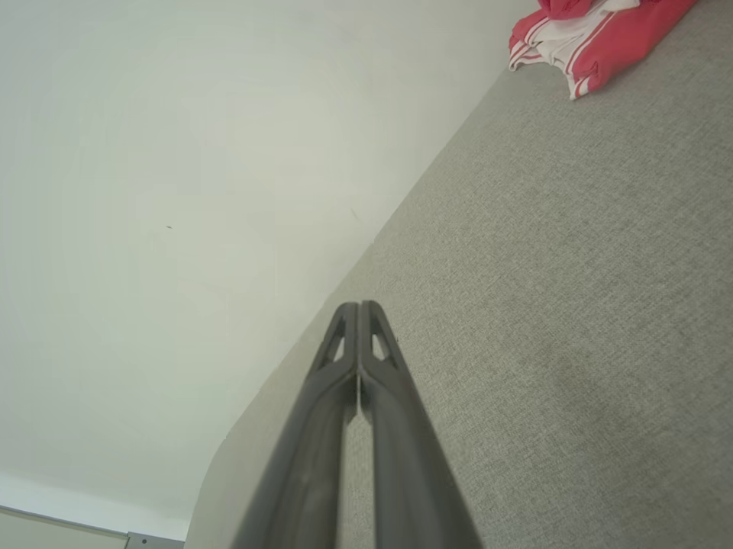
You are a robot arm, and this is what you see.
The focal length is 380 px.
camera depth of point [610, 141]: 23.1 cm
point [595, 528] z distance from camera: 14.7 cm
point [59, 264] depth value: 66.2 cm
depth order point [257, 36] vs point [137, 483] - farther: point [137, 483]
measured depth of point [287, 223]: 63.3 cm
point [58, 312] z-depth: 71.9 cm
